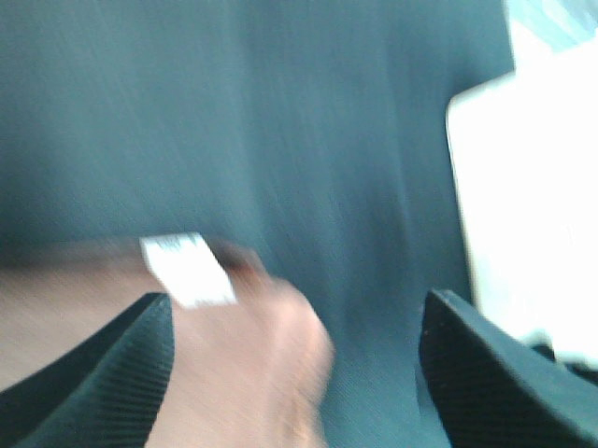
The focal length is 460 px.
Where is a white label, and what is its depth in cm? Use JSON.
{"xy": [187, 268], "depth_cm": 24.7}
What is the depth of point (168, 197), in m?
0.25
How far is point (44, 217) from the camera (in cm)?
20.7
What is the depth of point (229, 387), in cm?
24.9
